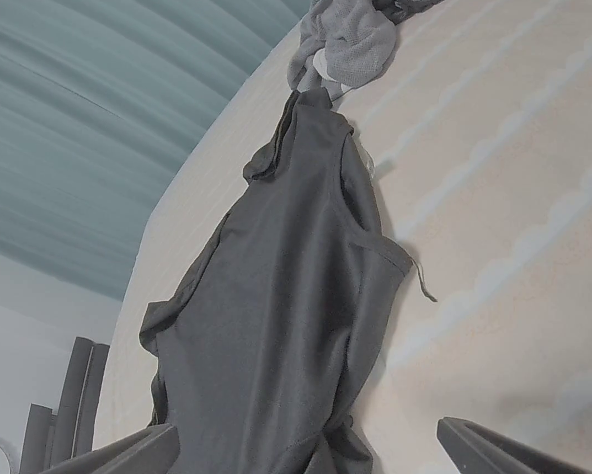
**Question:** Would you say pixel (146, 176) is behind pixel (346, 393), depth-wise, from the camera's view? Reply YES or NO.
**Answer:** YES

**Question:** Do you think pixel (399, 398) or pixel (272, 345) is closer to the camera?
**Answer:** pixel (399, 398)

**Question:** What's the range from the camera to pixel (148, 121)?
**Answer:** approximately 1.505 m

